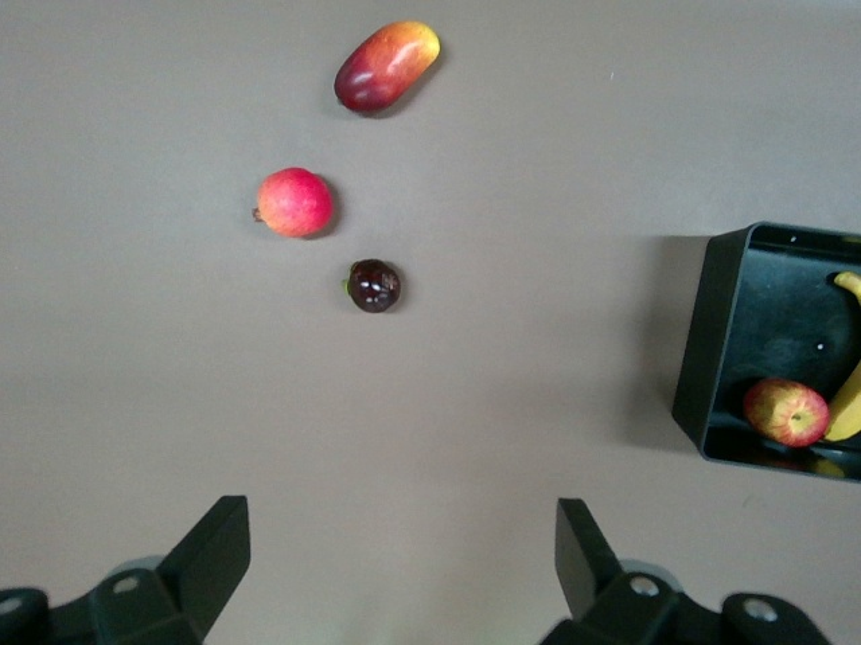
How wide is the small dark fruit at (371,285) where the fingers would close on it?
About 0.061 meters.
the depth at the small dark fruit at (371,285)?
About 0.572 meters.
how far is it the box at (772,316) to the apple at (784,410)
About 0.115 meters.
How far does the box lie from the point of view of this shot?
About 0.598 meters.
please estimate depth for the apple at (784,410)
About 0.545 meters.
